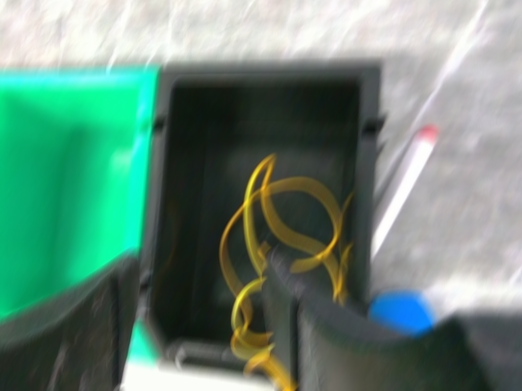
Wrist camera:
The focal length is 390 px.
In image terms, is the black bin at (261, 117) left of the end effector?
No

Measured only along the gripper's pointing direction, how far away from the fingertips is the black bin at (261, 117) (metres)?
Estimated 0.135 meters.

